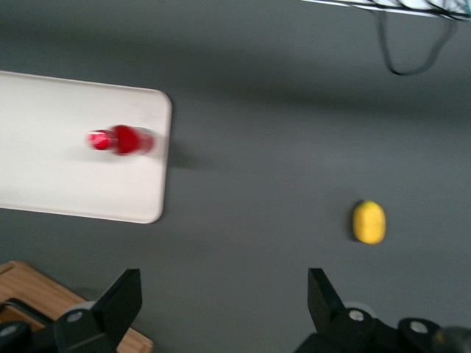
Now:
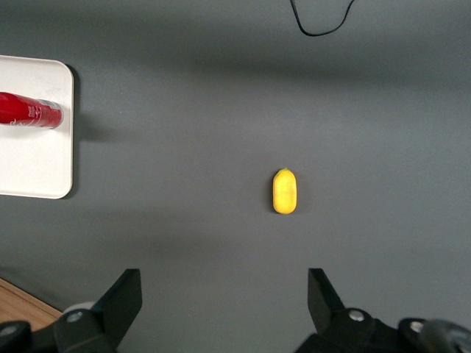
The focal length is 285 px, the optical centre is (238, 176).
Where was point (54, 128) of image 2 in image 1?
[146, 154]
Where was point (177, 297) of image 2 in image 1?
[257, 322]
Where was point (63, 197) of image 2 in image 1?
[153, 222]
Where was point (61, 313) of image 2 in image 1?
[143, 336]
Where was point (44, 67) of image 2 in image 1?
[142, 95]
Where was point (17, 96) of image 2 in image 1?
[133, 128]
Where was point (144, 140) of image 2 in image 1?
[235, 168]
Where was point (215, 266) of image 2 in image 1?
[296, 292]
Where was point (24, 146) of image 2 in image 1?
[117, 171]
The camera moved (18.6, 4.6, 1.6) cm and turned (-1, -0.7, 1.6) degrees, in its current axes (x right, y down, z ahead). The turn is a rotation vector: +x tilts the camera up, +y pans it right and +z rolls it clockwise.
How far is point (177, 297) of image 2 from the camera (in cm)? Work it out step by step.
Match in image 1: (257, 322)
Lens distortion: small
Corrected for the turn = (257, 322) rotated by (1, 0.7, -1.6) degrees = (264, 315)
Parallax in x = 264 - 177 = 87 px
Pixels from centre = 264 - 238 = 26 px
Depth = (focal length * move right - pixels from centre * move ahead) / parallax = (285 * 18.6 - 26 * 1.6) / 87 = (5301 - 41.6) / 87 = 5259.4 / 87 = 60.5 cm
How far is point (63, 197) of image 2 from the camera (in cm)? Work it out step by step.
Match in image 1: (153, 222)
Lens distortion: small
Corrected for the turn = (153, 222) rotated by (1, 0.7, -1.6) degrees = (158, 219)
Parallax in x = 158 - 63 = 95 px
Pixels from centre = 158 - 238 = -80 px
Depth = (focal length * move right - pixels from centre * move ahead) / parallax = (285 * 18.6 - (-80) * 1.6) / 95 = (5301 - (-128)) / 95 = 5429 / 95 = 57.1 cm
